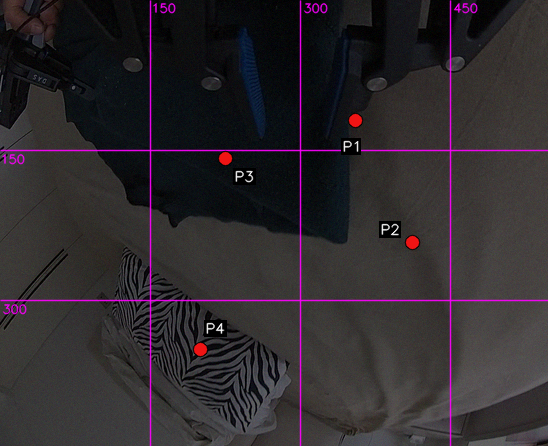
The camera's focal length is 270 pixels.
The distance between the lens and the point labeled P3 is 19.5 cm.
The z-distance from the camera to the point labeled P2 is 16.0 cm.
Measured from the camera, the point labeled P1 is 13.0 cm away.
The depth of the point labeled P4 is 61.0 cm.
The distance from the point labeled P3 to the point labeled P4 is 57.9 cm.
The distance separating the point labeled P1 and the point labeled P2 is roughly 8.9 cm.
